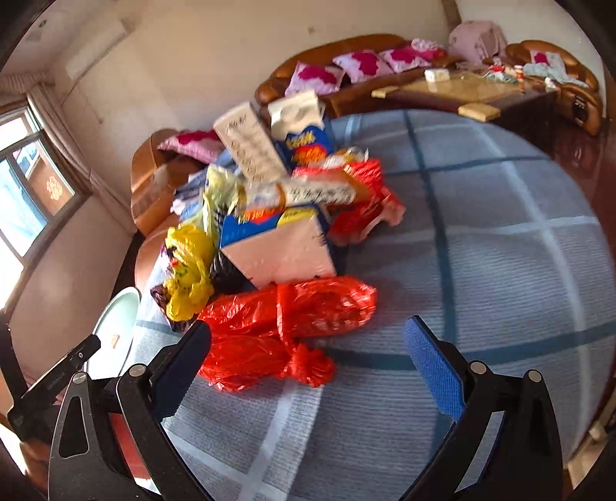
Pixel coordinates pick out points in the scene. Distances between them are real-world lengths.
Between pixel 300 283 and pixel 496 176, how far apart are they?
0.231 meters

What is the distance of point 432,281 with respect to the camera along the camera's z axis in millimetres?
155

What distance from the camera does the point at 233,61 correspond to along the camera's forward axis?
6.007 ft

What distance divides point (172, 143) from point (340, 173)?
5.020 ft

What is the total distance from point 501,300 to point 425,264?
67 mm

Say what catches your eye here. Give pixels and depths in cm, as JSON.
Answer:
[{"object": "carton", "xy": [285, 251], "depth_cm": 16.9}, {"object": "knotted red plastic bag", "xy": [289, 328], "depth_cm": 15.6}]

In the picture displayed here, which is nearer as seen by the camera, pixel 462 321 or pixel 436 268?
pixel 462 321

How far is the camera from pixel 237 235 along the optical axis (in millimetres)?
158

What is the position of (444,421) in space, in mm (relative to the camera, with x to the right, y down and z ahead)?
(78, 94, 90)

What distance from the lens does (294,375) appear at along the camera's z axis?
13.5cm

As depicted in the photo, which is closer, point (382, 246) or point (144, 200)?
point (382, 246)

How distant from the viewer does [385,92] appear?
1087mm

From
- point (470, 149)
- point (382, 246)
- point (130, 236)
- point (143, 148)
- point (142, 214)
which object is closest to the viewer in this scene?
point (382, 246)

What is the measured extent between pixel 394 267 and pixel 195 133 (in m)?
1.667

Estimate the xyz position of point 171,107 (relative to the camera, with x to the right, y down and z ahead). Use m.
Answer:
(-1.432, -1.559, 1.905)

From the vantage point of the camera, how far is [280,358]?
0.145m

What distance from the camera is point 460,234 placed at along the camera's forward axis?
166mm

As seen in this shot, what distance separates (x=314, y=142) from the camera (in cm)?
29.6
